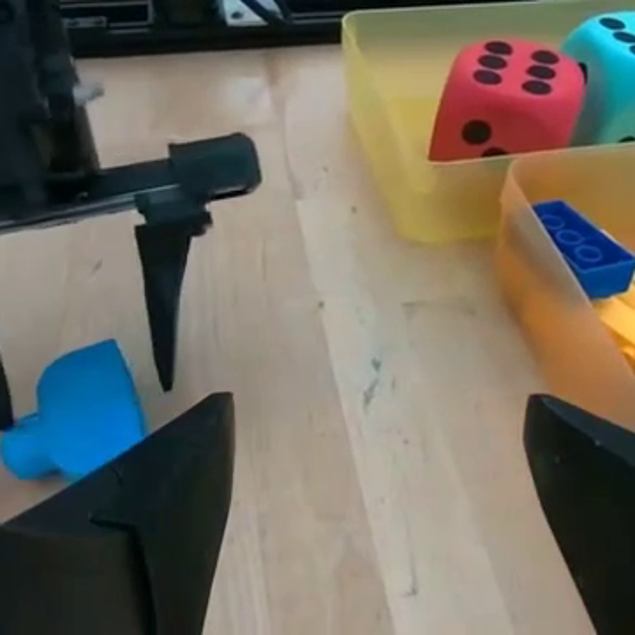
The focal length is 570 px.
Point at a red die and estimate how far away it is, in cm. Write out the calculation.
Location: (510, 106)
Opposite edges: (441, 100), (582, 100)
Apparent size = 582 - 441 = 141 px
True size ~ 8.0 cm
Distance = focal length * true size / apparent size = 570 * 8.0 / 141 = 32.3 cm
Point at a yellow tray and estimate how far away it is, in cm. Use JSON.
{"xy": [404, 43], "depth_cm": 42.7}
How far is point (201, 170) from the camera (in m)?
0.21
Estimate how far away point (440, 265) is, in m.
0.35
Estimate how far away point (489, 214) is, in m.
0.34
